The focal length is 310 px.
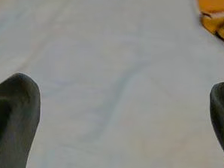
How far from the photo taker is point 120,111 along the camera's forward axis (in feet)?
0.914

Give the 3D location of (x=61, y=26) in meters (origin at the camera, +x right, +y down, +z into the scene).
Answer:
(-0.064, -0.073, 0.384)

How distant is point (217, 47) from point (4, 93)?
30.8 cm

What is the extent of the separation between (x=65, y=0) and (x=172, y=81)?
0.218 metres

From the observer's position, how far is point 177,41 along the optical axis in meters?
0.359

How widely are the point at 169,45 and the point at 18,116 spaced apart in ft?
0.961

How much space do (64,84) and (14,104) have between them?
0.228 meters

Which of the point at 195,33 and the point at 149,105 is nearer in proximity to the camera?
the point at 149,105

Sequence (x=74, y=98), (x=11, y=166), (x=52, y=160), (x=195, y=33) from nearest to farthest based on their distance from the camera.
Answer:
1. (x=11, y=166)
2. (x=52, y=160)
3. (x=74, y=98)
4. (x=195, y=33)

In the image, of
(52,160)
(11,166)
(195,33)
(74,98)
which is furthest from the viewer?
(195,33)

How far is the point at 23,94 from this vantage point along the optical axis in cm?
8.8

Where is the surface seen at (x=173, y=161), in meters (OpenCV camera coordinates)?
(0.048, 0.060, 0.243)

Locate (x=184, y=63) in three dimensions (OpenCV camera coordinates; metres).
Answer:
(0.078, -0.022, 0.328)

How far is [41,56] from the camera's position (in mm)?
339

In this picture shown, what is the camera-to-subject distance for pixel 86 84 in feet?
1.000

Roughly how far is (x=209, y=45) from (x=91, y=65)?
0.139 meters

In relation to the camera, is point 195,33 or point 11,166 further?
point 195,33

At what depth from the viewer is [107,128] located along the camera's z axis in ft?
0.871

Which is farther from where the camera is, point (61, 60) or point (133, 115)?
point (61, 60)

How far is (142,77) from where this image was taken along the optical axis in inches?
12.27

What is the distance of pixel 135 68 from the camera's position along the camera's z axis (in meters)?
0.322

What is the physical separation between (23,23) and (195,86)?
0.232 metres

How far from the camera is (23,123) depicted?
84 millimetres
